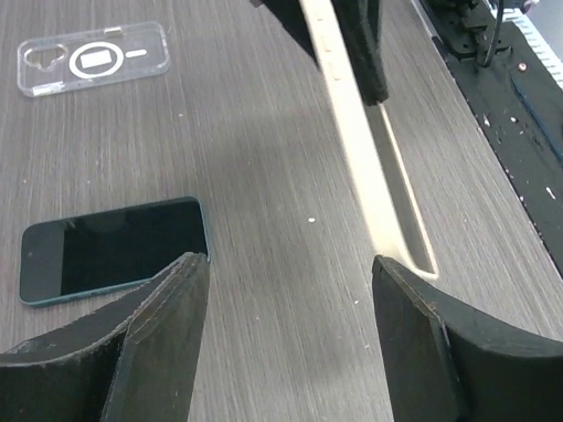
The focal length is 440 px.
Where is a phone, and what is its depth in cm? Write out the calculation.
Position in the image: (80, 256)
Opposite edges: (21, 268), (205, 234)
Apparent span = √((205 - 21)² + (268 - 234)²) = 187 px
True span ≈ 14.5 cm
Depth = focal length · true span / apparent span = 440 · 14.5 / 187 = 34.1 cm
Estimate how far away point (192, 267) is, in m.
0.130
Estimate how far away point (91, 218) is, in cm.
36.3
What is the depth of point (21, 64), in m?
0.456
